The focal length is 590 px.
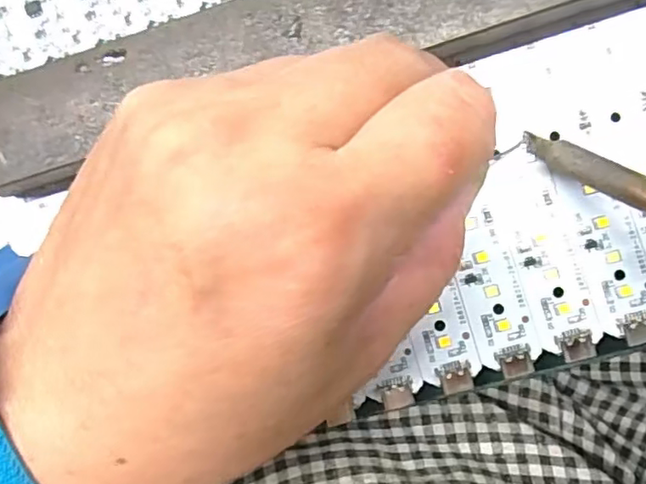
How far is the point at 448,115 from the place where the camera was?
4.15 inches

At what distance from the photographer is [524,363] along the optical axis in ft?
0.527

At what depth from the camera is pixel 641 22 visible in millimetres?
161

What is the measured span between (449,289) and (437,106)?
2.94 inches

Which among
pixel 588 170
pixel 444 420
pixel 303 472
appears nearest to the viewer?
pixel 588 170

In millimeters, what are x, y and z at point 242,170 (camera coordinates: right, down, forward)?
(-12, -11, 94)

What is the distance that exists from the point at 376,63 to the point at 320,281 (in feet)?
0.159

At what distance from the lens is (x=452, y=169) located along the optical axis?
0.102 metres

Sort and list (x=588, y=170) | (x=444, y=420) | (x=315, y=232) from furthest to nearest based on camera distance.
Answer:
1. (x=444, y=420)
2. (x=588, y=170)
3. (x=315, y=232)

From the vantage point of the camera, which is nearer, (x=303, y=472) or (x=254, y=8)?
(x=254, y=8)

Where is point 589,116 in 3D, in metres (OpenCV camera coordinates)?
(0.075, -0.036, 0.163)

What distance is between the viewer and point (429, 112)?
0.105 meters

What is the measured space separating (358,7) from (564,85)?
62mm

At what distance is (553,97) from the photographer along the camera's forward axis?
16.6 centimetres

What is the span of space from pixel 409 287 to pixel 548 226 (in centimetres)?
5.5

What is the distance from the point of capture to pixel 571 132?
6.47 inches

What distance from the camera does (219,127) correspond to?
0.096m

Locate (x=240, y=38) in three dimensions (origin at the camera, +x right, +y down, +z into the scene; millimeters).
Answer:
(-22, -56, 163)

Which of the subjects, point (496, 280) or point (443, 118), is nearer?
point (443, 118)

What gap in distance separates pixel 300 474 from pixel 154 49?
18.2 centimetres

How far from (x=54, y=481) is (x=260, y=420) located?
0.043 m

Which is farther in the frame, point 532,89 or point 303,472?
point 303,472

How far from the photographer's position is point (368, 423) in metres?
0.286
